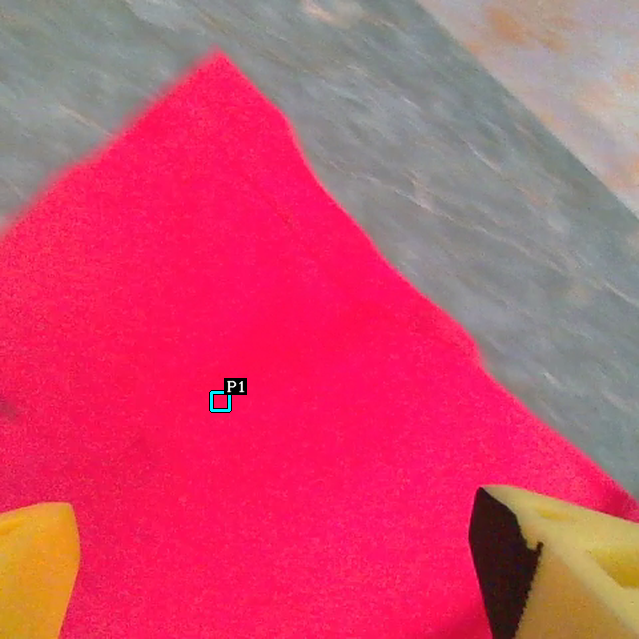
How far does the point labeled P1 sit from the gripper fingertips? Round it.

15 centimetres

